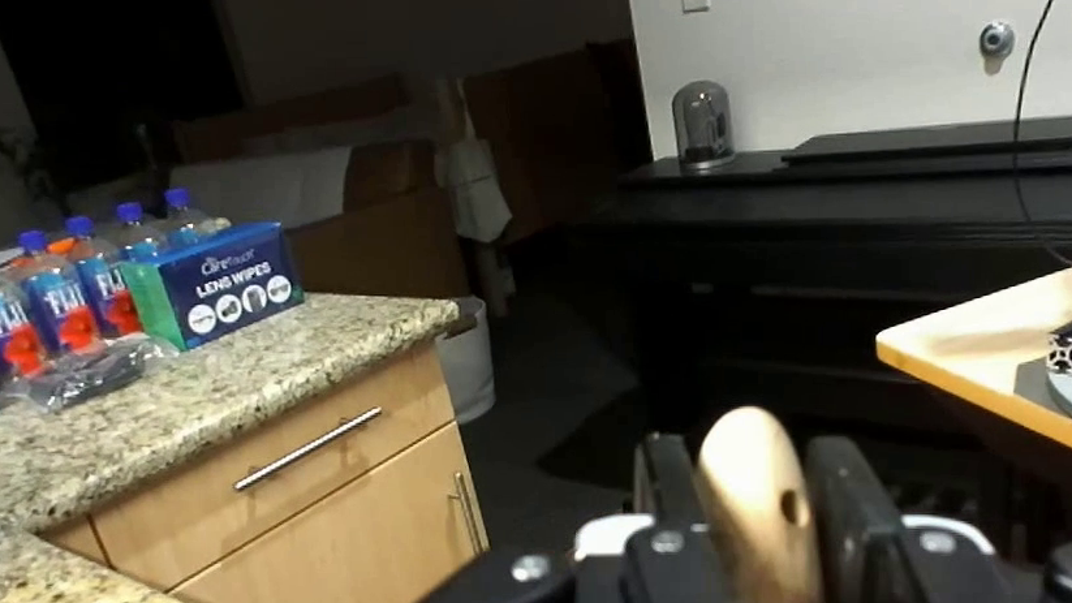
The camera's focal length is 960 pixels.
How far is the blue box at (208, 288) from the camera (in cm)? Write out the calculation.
True span ~ 19.9 cm
Edge pixels: (139, 312), (289, 261)
Span in pixels = sqrt((289 - 139)**2 + (312 - 261)**2) = 158 px
Distance from the camera = focal length * true span / span in pixels = 960 * 19.9 / 158 = 120.9 cm
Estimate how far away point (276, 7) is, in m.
4.826
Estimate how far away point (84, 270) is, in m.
1.229
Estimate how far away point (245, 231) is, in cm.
126.8
